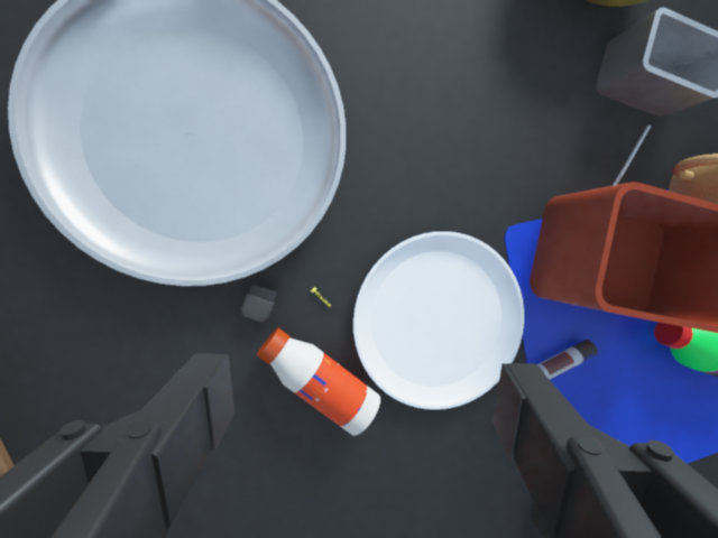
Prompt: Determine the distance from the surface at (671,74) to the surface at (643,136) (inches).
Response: 3

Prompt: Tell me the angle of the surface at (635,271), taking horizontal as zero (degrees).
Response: 0

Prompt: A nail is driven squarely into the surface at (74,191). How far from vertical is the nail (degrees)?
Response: 23

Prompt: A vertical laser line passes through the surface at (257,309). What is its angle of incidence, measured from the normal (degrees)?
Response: 2

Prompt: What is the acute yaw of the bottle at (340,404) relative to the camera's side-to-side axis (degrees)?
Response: 40

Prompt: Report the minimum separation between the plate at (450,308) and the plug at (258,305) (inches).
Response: 3

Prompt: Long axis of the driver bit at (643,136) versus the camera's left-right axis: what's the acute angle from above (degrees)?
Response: 59

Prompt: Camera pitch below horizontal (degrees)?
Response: 80

